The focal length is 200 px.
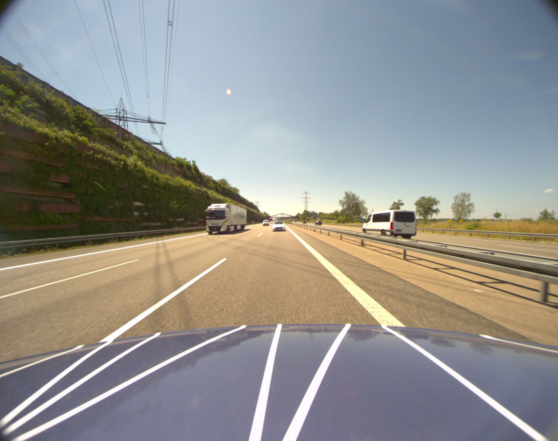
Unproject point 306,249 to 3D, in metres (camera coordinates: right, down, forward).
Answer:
(1.46, 1.60, 10.98)

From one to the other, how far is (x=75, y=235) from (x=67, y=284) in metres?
13.3

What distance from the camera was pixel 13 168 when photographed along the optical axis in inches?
520

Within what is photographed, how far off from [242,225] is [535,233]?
120 feet

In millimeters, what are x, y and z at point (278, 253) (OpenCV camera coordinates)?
(-13, 1665, 9991)

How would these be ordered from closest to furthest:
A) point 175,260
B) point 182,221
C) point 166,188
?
point 175,260 < point 166,188 < point 182,221

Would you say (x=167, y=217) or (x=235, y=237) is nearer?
(x=235, y=237)

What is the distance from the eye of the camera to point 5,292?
519cm

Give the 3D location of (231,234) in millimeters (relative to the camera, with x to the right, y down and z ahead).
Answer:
(-6140, 1763, 25982)

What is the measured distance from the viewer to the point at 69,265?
8.36m

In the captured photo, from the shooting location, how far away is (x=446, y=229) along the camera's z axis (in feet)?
40.5

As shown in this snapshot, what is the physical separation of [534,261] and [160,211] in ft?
110

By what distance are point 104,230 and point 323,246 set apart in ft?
65.1

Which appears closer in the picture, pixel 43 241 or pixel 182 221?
pixel 43 241

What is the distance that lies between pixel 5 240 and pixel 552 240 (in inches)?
1628

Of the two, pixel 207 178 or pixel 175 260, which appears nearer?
pixel 175 260

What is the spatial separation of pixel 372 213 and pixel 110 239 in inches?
3096

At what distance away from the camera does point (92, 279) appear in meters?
6.29

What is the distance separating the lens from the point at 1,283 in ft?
19.9

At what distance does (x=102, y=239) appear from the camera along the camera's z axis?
596 inches

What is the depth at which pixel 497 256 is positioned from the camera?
9464 mm

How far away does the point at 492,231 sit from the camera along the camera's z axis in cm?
2466

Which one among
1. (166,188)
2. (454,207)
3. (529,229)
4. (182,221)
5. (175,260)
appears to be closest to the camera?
(175,260)
